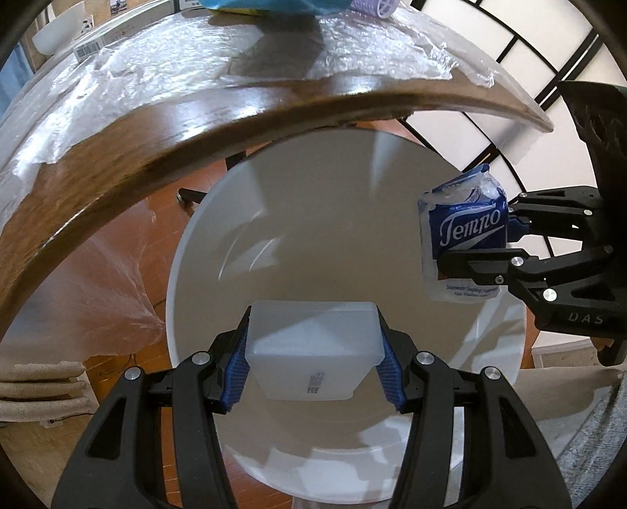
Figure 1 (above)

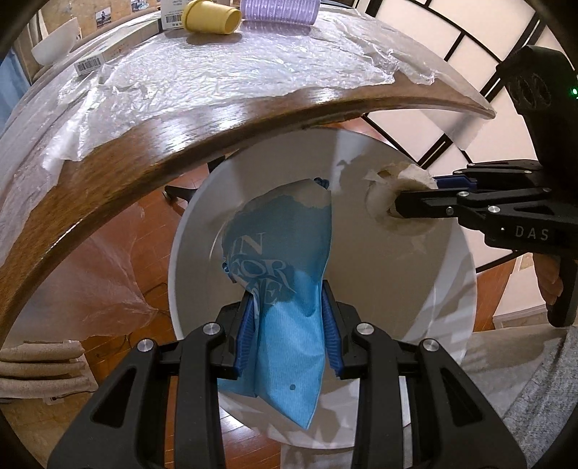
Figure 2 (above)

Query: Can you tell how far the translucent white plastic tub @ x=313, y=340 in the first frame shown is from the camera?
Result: Looking through the camera, the translucent white plastic tub @ x=313, y=340 in the first frame shown is about 8.9 cm away.
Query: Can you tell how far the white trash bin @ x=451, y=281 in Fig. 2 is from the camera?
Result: The distance between the lens and the white trash bin @ x=451, y=281 in Fig. 2 is 18.4 cm.
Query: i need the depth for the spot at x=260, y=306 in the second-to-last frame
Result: The depth at the spot at x=260, y=306 in the second-to-last frame is 9.9 cm.
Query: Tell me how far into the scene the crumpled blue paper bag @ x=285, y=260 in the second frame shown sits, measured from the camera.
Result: The photo places the crumpled blue paper bag @ x=285, y=260 in the second frame shown at a depth of 10.3 cm.
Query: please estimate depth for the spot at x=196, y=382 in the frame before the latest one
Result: The photo places the spot at x=196, y=382 in the frame before the latest one at a depth of 6.2 cm.
